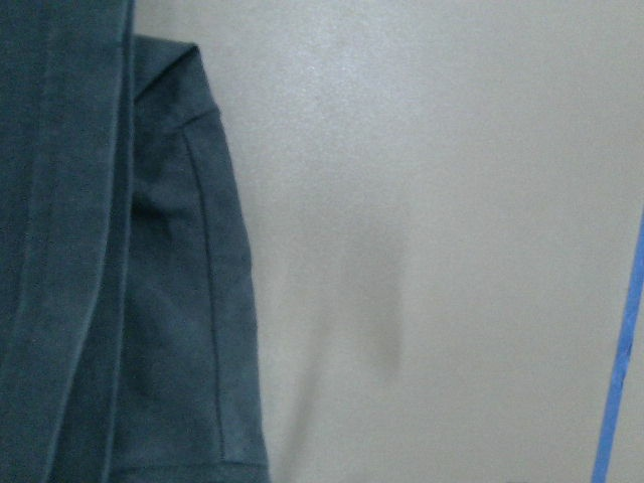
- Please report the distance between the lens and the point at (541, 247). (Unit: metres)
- ~0.223 m
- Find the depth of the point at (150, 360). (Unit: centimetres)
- ~15.3 cm
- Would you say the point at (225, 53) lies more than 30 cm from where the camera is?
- nope
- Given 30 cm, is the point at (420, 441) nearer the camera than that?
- yep
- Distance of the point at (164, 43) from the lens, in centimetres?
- ~15.7 cm
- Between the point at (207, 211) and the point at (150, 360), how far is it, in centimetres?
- ~5.3 cm
